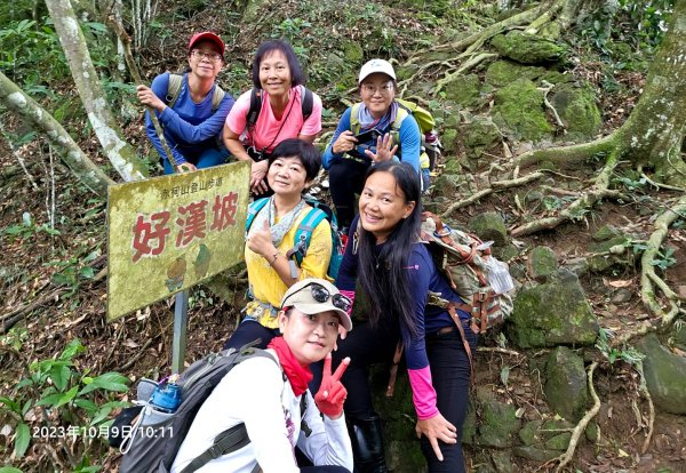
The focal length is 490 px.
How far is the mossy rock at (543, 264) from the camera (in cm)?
392.6
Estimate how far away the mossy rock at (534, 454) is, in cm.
315.8
